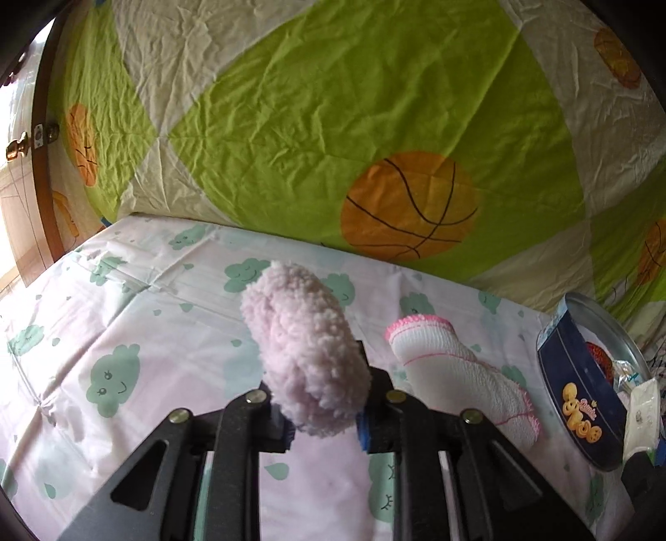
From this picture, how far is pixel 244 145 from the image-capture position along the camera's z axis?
23.4 cm

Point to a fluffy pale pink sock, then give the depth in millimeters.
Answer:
(306,350), 70 millimeters

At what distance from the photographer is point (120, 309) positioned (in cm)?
18.3

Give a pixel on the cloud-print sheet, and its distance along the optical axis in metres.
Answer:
[125,333], 0.165 metres

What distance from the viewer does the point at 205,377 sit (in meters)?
0.157

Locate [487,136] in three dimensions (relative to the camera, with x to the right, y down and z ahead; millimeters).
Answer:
(155, -142, 177)

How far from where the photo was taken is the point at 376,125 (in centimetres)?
19.9

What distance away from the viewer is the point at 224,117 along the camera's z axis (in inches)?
8.46

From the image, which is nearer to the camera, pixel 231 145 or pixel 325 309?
pixel 325 309

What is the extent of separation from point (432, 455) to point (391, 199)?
9.32 inches

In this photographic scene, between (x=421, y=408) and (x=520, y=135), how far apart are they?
0.873 ft

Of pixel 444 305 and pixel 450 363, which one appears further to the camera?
pixel 444 305

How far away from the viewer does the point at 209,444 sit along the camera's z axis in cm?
6.6

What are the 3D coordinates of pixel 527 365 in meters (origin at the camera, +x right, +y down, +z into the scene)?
(0.225, 0.090, 0.207)

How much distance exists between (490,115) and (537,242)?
176mm

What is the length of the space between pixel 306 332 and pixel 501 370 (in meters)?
0.232

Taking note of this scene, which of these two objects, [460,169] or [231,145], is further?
[231,145]

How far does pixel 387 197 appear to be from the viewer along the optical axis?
9.58 inches

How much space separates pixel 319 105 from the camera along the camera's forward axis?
197 mm
